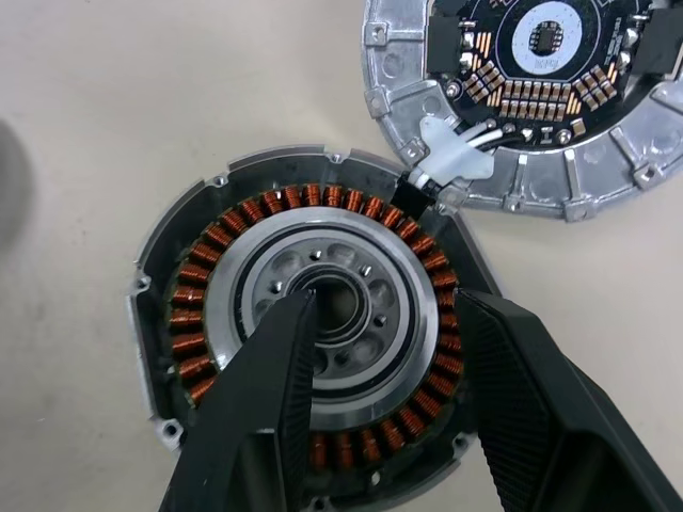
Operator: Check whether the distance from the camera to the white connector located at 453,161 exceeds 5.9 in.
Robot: Nope
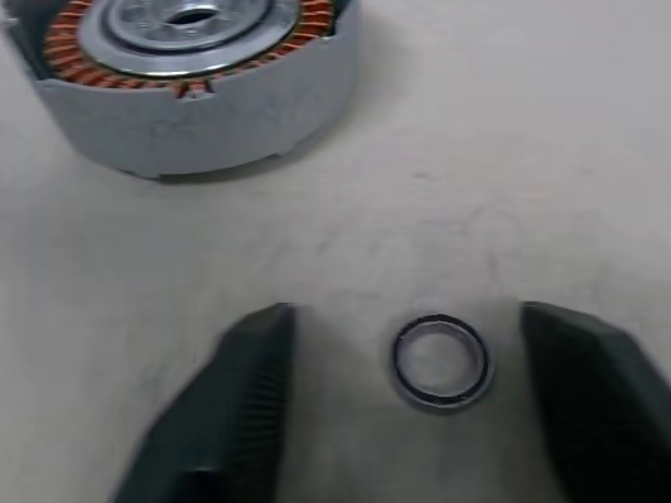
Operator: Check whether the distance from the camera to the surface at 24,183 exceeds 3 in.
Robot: Yep
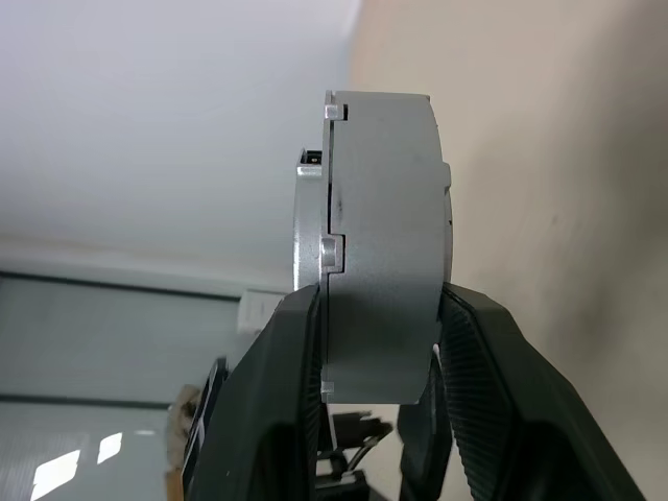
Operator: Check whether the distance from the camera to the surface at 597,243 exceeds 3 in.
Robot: Yep
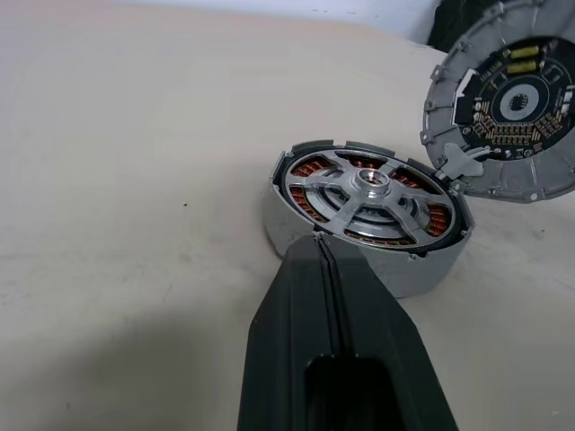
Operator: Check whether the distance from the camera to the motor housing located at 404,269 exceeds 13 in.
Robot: Nope
